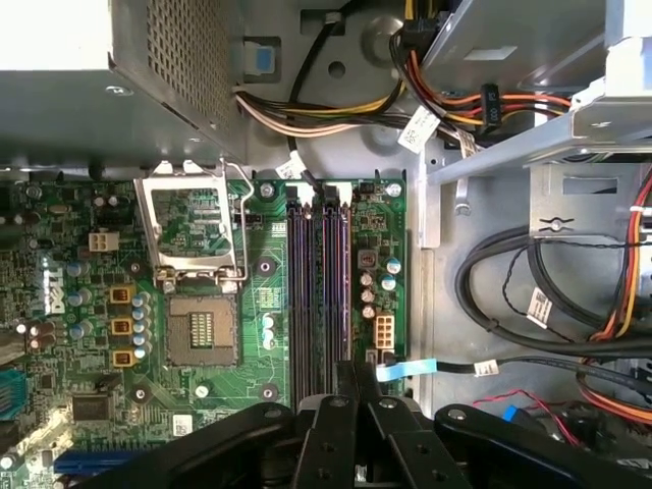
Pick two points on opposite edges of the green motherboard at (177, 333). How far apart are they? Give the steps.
Actual span ≈ 22.5 cm
Opposite edges: (14, 335), (405, 331)
Span in pixels = √((405 - 14)² + (335 - 331)²) = 391 px
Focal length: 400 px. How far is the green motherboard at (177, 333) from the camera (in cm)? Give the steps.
Distance = focal length · actual span / span in pixels = 400 · 22.5 / 391 = 23.0 cm
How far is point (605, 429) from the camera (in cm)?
21.9
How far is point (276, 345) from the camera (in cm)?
23.4
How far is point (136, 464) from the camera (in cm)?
8.2
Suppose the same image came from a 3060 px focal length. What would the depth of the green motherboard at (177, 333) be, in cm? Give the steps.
Distance = focal length · actual span / span in pixels = 3060 · 22.5 / 391 = 176.1 cm
